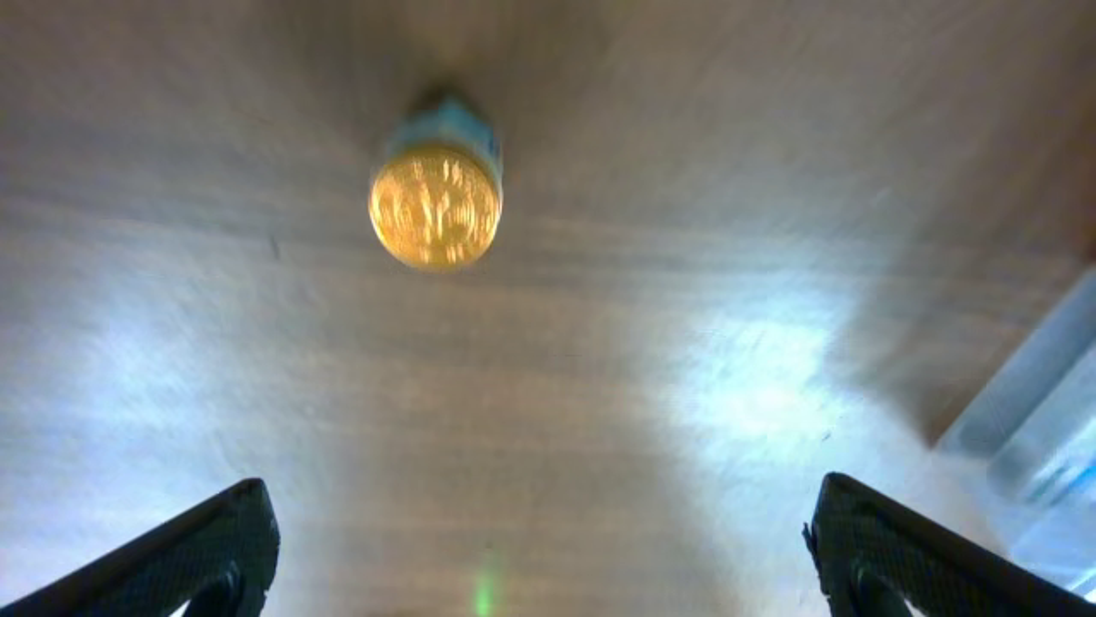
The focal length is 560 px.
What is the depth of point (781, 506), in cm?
34.1
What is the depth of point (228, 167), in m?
0.21
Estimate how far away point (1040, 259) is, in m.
0.26
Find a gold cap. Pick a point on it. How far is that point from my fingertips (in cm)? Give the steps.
Where the fingertips would meet: at (543, 506), depth: about 9.5 cm
Gold cap: at (435, 199), depth: about 16.7 cm
Forward = object depth - fingertip depth = 16.7 - 9.5 = 7.2 cm
Right of the fingertips: about -3.3 cm
Down from the fingertips: about -6.7 cm
Straight-line distance = sqrt(forward^2 + right^2 + down^2) = sqrt(7.2^2 + (-3.3)^2 + (-6.7)^2) = 10.4 cm
